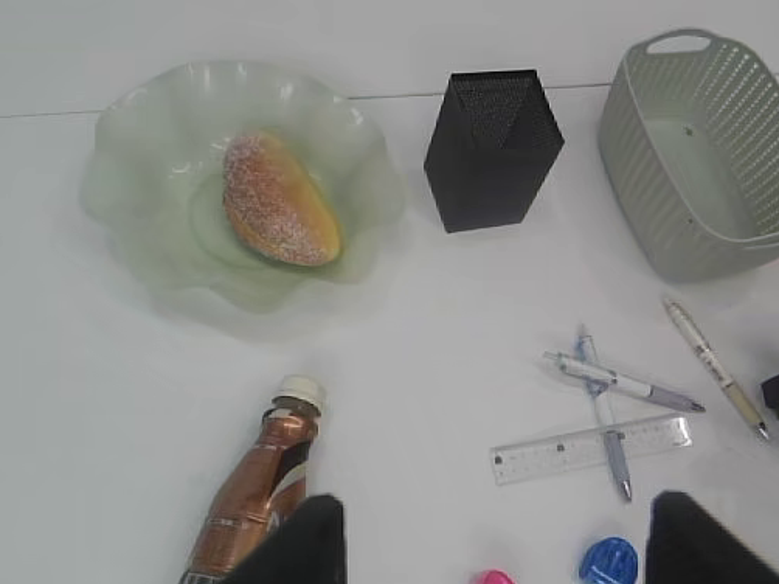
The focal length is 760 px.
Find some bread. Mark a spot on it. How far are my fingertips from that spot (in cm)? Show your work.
Where the fingertips would meet: at (499, 548), depth ~ 12.0 cm
Bread: at (276, 210), depth ~ 54.0 cm
Ahead = object depth - fingertip depth = 54.0 - 12.0 = 42.0 cm
Right of the fingertips ~ -14.9 cm
Down from the fingertips ~ -12.8 cm
Distance = sqrt(ahead**2 + right**2 + down**2) = sqrt(42.0**2 + (-14.9)**2 + (-12.8)**2) = 46.4 cm
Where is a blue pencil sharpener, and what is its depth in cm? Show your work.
Pixel: (609, 570)
Opposite edges: (585, 554), (635, 579)
Apparent size = sqrt((635 - 585)**2 + (579 - 554)**2) = 56 px
Actual size ~ 3.9 cm
Depth = focal length * actual size / apparent size = 760 * 3.9 / 56 = 52.9 cm
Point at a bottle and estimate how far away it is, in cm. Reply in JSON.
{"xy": [263, 490], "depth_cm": 46.5}
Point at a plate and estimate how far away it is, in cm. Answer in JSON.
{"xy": [152, 182], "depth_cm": 57.2}
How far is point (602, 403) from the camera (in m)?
0.61
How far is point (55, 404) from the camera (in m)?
0.51
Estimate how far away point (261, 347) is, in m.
0.56
